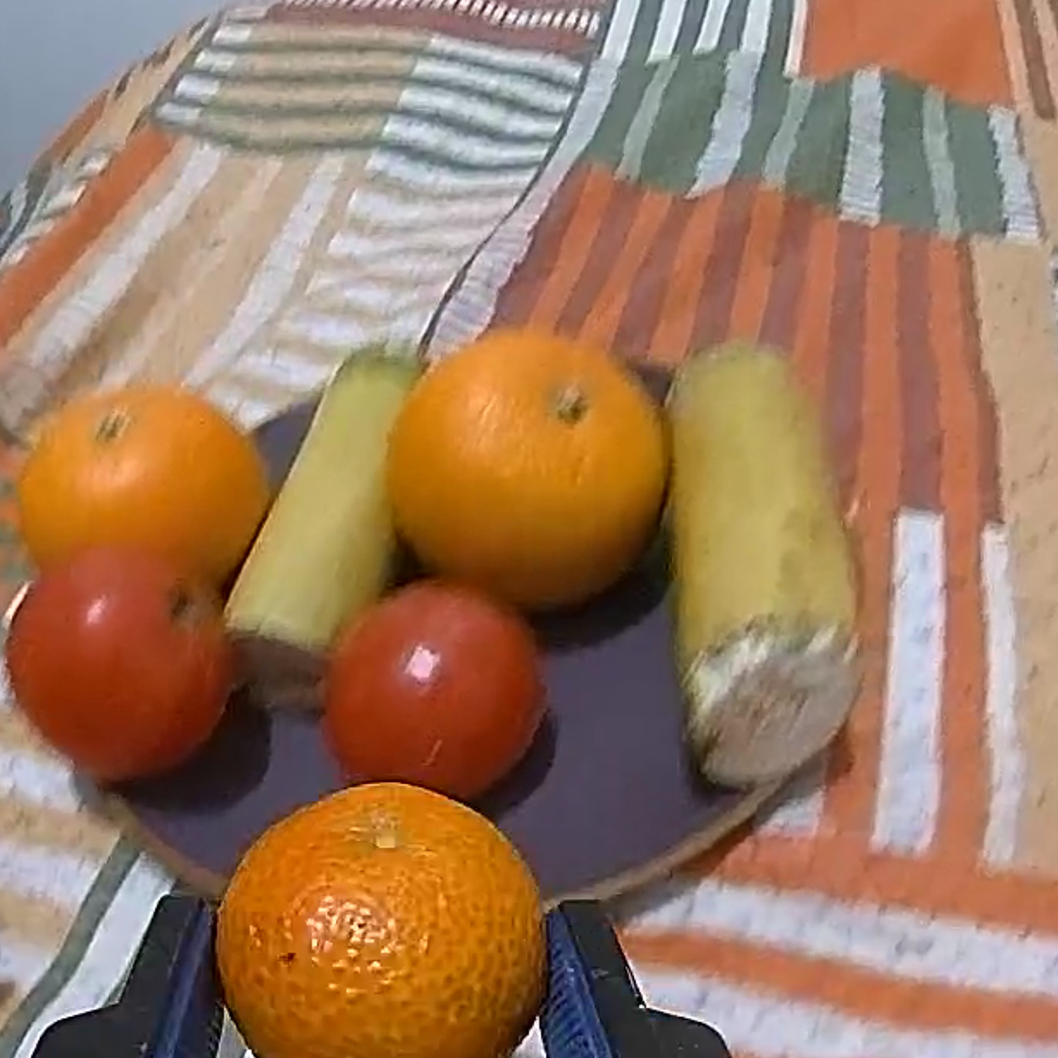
Which is larger in real life: the tomato @ (119, 648) or the small orange @ (378, 921)? tomato
If the small orange @ (378, 921) had to go to where the tomato @ (119, 648) is, what would the move be in the camera's left/right, up/down and forward/back directions? Answer in cm. left by 5.1, then up by 2.9, then forward by 10.8
Camera-relative depth: does the small orange @ (378, 921) move closer or farther to get to the dark round plate @ (607, 805)? farther
Toward which side of the frame must the dark round plate @ (607, 805) be moved to get to the small orange @ (378, 921)? Say left or right. left
